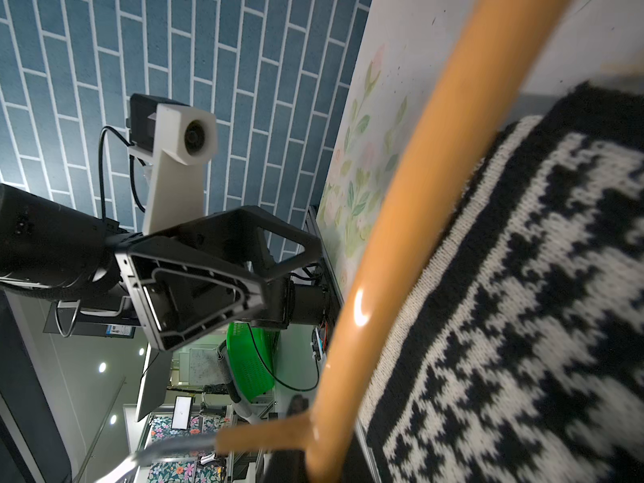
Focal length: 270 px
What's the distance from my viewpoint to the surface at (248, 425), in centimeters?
About 8.0 centimeters.
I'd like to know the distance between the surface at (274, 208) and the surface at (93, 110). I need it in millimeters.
400 millimeters or so.
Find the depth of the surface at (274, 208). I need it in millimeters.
About 687 millimeters from the camera.
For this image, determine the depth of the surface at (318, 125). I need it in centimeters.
Depth: 61.1 centimeters.
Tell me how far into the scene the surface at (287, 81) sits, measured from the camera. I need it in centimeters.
Approximately 55.9 centimeters.
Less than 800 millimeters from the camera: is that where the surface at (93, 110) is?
yep
